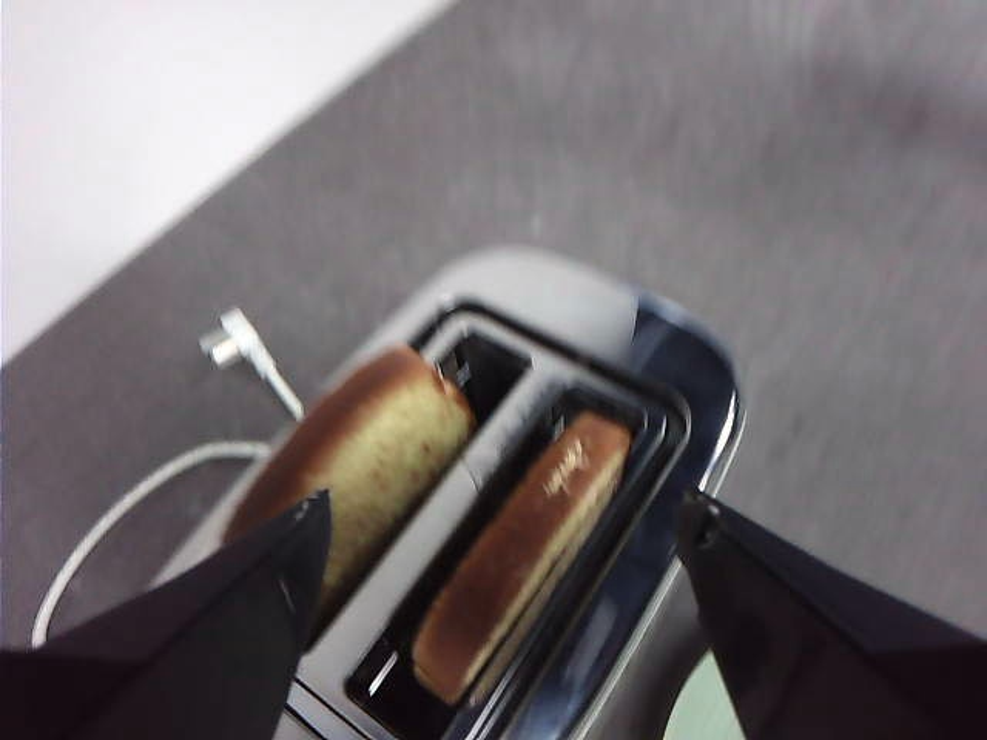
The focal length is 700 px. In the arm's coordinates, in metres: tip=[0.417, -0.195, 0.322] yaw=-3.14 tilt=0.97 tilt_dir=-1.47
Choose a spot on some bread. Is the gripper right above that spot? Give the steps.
Bread: pixel (518, 555)
Spot straight below the gripper: (569, 684)
Offset right in the picture ≈ -0.012 m
Offset up in the picture ≈ 0.034 m
Picture right, in the arm's axes = (cos(yaw), sin(yaw)) = (cos(-3.14), sin(-3.14)) = (-1.000, -0.002)
Picture up, in the arm's axes = (-sin(yaw), cos(yaw)) = (0.002, -1.000)
Move = offset right × picture right + offset up × picture up = -0.012 × (-1.000, -0.002) + 0.034 × (0.002, -1.000) = (0.012, -0.034) m
Goal = tip + move = (0.417, -0.195) + (0.012, -0.034) = (0.429, -0.229) m
Length of the move = √(0.012² + (-0.034)²) = 0.036 m
Lined up (within 0.02 m)? 0.036 ≥ 0.02, so no
